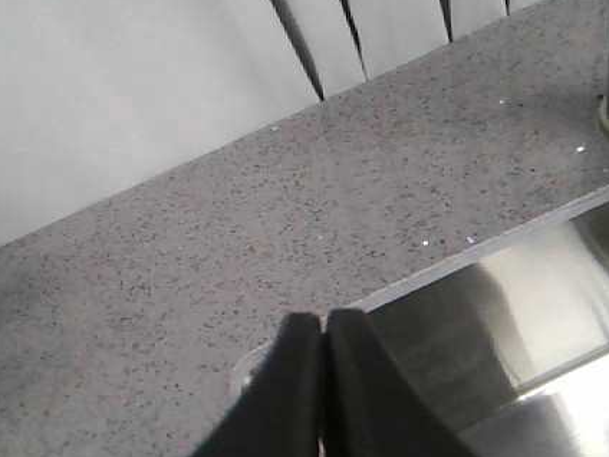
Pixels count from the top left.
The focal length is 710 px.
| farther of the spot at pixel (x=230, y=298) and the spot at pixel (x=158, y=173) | the spot at pixel (x=158, y=173) |
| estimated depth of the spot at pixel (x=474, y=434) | 57 cm |
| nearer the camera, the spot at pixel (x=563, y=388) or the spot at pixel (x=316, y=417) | the spot at pixel (x=316, y=417) |
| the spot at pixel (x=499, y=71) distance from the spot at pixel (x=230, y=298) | 25 cm |
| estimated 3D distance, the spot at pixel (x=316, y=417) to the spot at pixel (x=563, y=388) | 52 cm |
